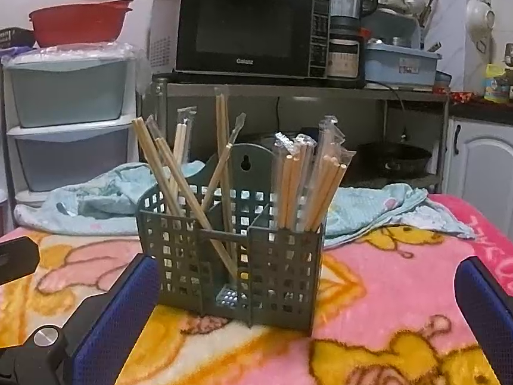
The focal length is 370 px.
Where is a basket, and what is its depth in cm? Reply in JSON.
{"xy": [272, 290], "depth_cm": 31.8}
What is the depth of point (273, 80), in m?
1.003
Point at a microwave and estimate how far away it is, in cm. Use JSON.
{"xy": [213, 24], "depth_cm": 85.6}
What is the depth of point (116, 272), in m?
0.384
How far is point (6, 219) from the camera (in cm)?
69.1
